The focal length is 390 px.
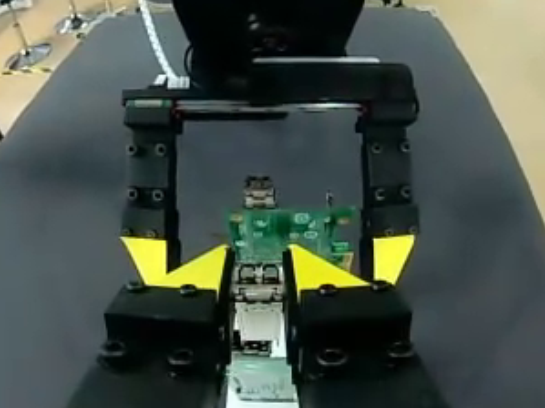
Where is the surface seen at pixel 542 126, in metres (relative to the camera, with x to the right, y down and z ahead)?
(1.234, -0.278, 1.427)

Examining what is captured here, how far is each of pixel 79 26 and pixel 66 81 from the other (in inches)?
96.33

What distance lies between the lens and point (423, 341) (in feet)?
0.919

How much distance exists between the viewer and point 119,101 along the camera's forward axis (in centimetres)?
49.6

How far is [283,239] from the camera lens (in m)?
0.202

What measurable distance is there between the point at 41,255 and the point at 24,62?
8.261ft

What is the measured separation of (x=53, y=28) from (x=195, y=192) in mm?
2958

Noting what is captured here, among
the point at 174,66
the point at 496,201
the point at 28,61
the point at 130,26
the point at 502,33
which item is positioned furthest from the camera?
the point at 28,61

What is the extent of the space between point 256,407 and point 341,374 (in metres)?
0.208

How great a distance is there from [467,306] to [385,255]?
19.3 centimetres

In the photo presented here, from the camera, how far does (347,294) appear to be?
10.3 cm

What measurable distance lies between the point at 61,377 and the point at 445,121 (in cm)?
48.9

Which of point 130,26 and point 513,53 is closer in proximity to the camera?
point 130,26

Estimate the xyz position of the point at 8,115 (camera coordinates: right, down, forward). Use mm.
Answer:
(-1513, -413, 1788)

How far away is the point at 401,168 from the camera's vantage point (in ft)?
0.522

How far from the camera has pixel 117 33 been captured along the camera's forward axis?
628mm

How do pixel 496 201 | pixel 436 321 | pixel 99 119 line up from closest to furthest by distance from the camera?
pixel 436 321 → pixel 496 201 → pixel 99 119

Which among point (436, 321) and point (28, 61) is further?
point (28, 61)

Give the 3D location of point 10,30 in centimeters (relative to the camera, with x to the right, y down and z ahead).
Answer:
(-236.2, -138.6, 257.8)

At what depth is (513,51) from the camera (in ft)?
5.865

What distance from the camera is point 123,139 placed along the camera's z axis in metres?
0.448

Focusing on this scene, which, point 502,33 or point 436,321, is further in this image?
point 502,33

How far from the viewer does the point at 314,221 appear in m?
0.194
